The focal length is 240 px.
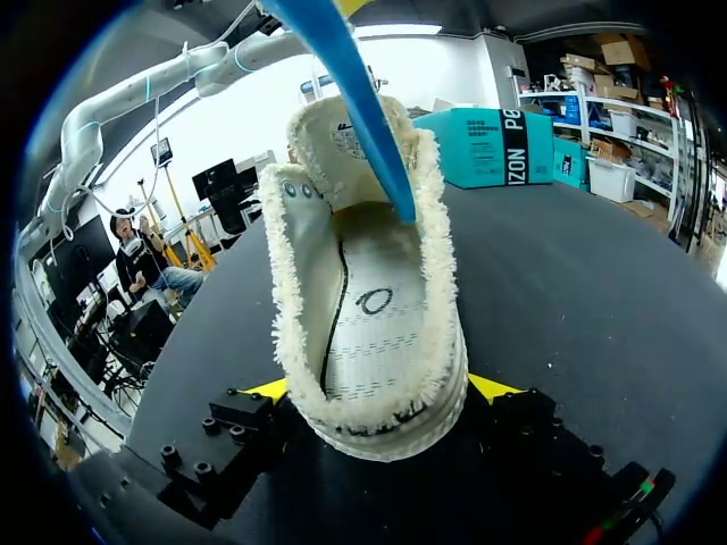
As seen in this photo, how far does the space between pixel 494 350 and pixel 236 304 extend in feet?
0.718

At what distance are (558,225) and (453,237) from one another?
14.2 cm

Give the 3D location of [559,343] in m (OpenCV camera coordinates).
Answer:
(0.104, 0.031, 0.106)

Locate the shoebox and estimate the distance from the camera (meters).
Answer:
[500,145], 0.322 meters

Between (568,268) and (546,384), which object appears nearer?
(546,384)

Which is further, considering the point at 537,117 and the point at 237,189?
the point at 237,189

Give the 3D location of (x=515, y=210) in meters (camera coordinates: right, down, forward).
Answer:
(0.180, -0.104, 0.268)

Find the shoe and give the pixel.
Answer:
(368,329)

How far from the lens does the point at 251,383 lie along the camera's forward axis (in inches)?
4.93

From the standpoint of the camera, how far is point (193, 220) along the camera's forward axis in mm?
2296

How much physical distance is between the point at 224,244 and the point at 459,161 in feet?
12.098

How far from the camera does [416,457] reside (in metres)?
0.076

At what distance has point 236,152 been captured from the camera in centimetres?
252.3

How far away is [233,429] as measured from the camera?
0.054m

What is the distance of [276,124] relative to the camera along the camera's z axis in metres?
2.456

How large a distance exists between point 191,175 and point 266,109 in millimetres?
1486

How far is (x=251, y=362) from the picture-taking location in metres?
0.140

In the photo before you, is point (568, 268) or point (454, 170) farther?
point (454, 170)

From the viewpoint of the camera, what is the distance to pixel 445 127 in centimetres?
33.8
